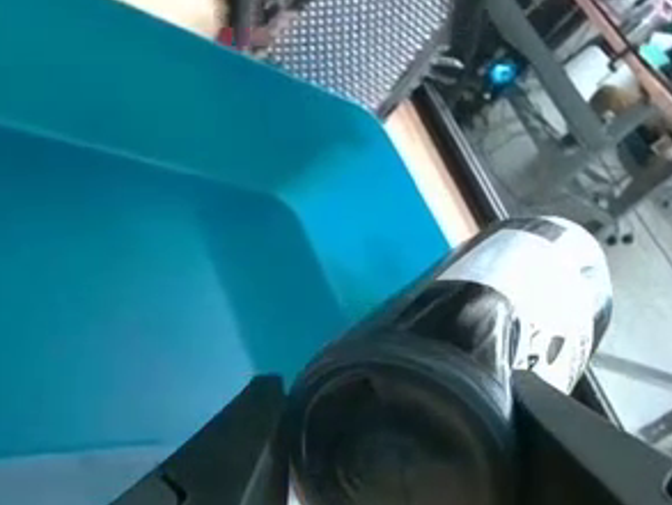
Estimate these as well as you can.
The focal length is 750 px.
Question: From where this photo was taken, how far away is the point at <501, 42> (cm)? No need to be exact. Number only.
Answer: 337

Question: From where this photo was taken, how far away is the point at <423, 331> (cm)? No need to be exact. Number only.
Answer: 10

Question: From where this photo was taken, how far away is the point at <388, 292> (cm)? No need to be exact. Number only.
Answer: 37

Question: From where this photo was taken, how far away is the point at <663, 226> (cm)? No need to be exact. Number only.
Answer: 503

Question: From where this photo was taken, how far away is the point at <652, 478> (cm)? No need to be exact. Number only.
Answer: 7

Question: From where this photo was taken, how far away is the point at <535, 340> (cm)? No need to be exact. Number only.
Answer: 11

